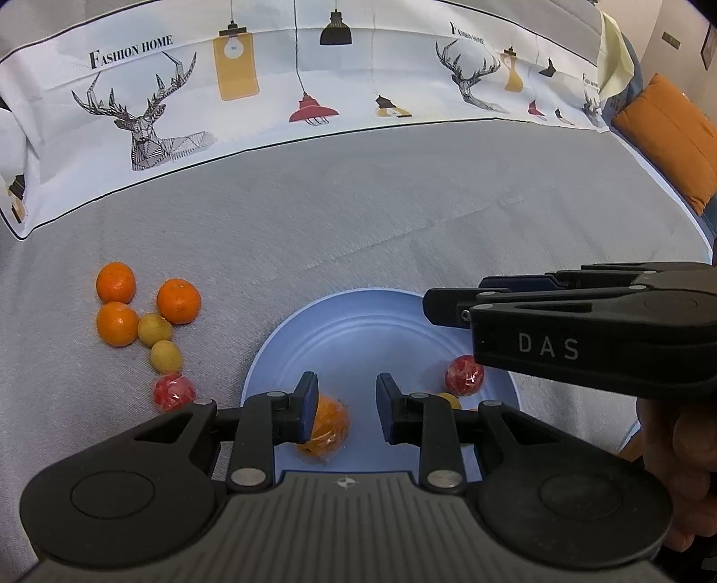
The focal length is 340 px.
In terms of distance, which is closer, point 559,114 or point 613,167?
point 613,167

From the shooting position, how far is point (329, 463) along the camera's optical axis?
20.6 cm

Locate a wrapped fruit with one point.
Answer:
[174, 393]

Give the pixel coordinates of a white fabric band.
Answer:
(313, 76)

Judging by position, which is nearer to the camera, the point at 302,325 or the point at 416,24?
the point at 302,325

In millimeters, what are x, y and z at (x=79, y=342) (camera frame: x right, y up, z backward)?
(-237, -39, -220)

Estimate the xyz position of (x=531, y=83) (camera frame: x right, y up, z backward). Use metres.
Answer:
(0.472, 0.557, -0.632)

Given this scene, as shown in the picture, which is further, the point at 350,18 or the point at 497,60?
the point at 497,60

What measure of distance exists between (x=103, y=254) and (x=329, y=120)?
14.55 inches

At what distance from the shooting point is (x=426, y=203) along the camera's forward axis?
1.227 ft

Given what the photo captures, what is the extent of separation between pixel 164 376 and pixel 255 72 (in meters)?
0.458

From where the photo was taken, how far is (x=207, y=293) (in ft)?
0.892

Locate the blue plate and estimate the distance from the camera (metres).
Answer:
[358, 323], 0.265 metres

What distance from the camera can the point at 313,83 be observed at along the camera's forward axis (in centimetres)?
46.0

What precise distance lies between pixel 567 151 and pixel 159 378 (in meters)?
0.810

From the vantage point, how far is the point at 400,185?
0.386 meters

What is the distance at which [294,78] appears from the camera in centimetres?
44.6

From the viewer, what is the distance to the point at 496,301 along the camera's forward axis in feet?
0.404

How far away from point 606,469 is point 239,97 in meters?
0.554

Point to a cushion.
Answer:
(672, 139)

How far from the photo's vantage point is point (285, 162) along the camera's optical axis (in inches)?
15.22
